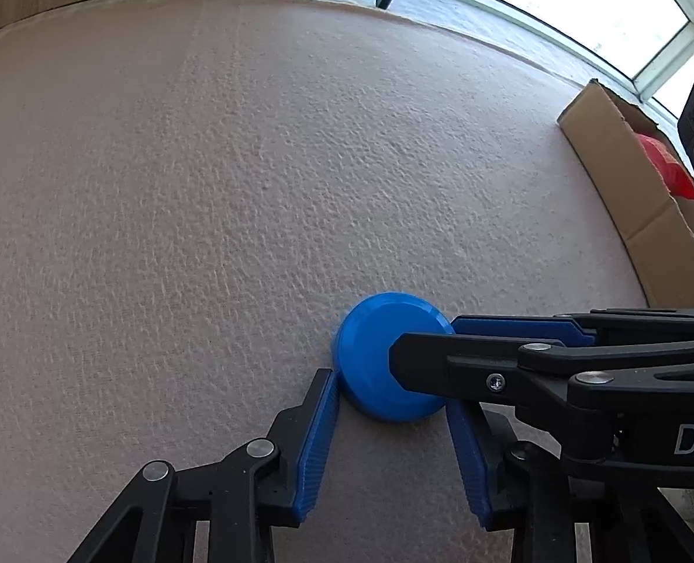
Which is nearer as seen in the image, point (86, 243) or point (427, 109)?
point (86, 243)

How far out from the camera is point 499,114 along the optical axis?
25.9cm

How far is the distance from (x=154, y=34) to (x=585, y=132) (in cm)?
38.1

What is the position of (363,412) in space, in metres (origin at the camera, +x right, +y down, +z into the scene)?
(0.005, 0.047, 0.124)

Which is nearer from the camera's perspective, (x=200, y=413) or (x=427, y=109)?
(x=200, y=413)

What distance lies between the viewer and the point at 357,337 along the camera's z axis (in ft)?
0.41

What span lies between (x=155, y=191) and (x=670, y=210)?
331mm

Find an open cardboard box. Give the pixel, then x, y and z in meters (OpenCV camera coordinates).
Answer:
(624,179), at (0.229, -0.089, 0.226)

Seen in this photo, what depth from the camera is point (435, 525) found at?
111mm

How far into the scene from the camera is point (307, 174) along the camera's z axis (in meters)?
0.17

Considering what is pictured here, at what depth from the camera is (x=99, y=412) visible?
0.326 feet

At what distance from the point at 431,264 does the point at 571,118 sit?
0.26 m

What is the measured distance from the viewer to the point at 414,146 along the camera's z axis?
203 mm

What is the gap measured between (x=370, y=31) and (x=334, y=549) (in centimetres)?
36.2

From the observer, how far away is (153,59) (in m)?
0.18

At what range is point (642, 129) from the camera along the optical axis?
29.6 cm

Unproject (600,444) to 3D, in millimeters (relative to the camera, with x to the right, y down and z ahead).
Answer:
(44, 29, 47)

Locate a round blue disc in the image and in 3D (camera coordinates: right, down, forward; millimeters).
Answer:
[373, 348], at (9, 23, 125)

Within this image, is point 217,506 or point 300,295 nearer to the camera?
point 217,506

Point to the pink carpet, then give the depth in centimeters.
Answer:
[186, 179], 15.1 centimeters
